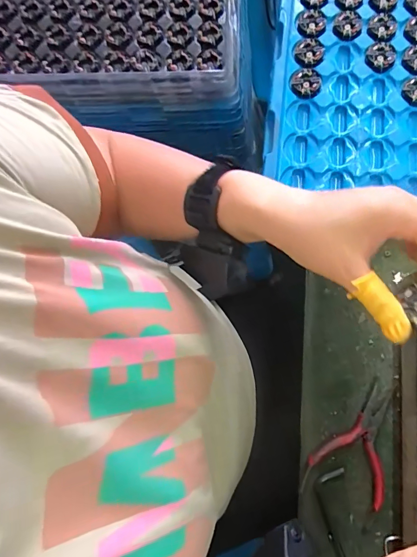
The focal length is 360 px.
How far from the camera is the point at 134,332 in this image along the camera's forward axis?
0.251 meters

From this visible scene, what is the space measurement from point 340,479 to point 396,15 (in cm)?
49.4

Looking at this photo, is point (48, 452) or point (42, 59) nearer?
point (48, 452)

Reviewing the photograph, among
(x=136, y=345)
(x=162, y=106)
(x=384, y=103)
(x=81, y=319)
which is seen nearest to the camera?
(x=81, y=319)

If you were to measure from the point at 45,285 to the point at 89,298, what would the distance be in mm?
26

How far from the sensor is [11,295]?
202mm

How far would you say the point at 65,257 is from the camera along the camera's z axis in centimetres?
23.6

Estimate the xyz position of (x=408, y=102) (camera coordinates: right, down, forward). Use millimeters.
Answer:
(217, -188, 365)

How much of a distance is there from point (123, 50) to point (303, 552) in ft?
1.847

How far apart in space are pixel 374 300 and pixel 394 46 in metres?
0.334

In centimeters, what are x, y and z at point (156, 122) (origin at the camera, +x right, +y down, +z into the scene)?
(-6.5, -21.6, 52.6)

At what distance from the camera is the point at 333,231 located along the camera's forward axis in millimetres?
217

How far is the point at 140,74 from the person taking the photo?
464 mm

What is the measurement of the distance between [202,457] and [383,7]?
503 millimetres

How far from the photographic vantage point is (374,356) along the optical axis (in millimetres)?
327

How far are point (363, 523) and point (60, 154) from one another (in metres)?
0.379

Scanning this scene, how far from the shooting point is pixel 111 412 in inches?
9.45

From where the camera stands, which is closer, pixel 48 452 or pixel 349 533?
pixel 48 452

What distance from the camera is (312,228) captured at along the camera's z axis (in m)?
0.222

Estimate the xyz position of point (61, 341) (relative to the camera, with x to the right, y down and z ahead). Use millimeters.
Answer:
(-79, 35, 218)

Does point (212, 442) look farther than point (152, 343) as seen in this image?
Yes

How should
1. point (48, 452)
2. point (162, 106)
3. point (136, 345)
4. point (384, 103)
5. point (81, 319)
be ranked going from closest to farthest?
point (48, 452) < point (81, 319) < point (136, 345) < point (384, 103) < point (162, 106)

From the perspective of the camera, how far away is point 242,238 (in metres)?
0.290
